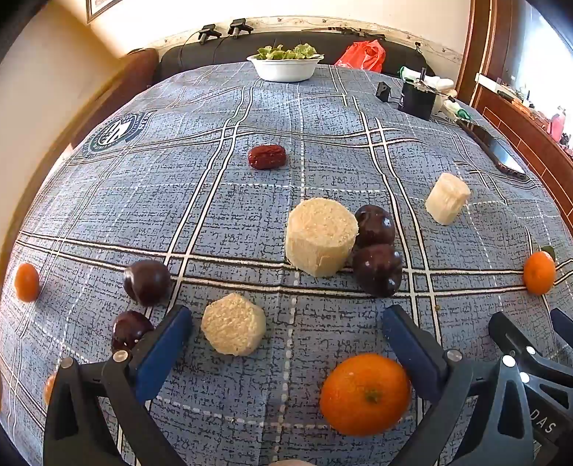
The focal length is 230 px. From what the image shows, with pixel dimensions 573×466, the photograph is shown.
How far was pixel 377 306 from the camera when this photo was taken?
0.11m

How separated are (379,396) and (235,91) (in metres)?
0.38

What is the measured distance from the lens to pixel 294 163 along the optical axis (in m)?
0.19

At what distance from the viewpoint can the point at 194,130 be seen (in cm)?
23.6

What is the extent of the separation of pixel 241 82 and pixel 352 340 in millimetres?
471

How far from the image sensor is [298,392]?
0.09 m

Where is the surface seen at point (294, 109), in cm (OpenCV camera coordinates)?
(1.0, -15.2, 24.9)

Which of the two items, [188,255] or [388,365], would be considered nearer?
[388,365]

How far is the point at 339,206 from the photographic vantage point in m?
0.12

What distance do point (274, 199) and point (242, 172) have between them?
0.143 ft

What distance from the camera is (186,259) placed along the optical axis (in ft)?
0.43

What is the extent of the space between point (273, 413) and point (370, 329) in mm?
65

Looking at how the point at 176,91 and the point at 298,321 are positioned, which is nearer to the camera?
the point at 298,321

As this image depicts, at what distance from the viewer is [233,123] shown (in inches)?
9.30

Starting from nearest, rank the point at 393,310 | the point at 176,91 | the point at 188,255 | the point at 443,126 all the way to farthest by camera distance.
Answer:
the point at 393,310 < the point at 188,255 < the point at 443,126 < the point at 176,91

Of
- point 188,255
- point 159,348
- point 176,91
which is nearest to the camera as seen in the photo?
point 159,348

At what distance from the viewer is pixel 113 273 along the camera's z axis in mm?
124

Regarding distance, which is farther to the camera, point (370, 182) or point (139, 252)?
point (370, 182)

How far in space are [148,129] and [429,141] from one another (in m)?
0.39

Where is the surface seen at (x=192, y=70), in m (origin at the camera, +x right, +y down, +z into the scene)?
(-0.259, -0.449, 0.466)

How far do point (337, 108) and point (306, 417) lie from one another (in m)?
0.27

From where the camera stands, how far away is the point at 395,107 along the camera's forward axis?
307 mm

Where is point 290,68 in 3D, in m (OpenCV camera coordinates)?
(0.006, -0.300, 0.335)
